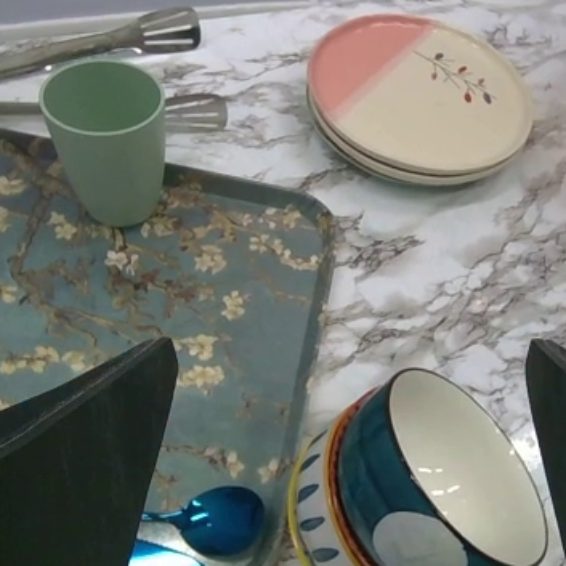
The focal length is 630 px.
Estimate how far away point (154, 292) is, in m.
0.456
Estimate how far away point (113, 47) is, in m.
0.583
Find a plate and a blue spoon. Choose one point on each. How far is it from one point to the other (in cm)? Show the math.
Plate: at (416, 92), depth ≈ 57.3 cm
Blue spoon: at (220, 523), depth ≈ 35.7 cm
Difference in the image plane ≈ 33.3 cm
Depth difference = 57.3 - 35.7 = 21.6 cm
Straight-line distance = √(difference in the image plane² + depth difference²) = √(33.3² + 21.6²) = 39.7 cm
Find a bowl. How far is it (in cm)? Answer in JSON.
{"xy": [441, 504], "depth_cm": 27.3}
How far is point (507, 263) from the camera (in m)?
0.537
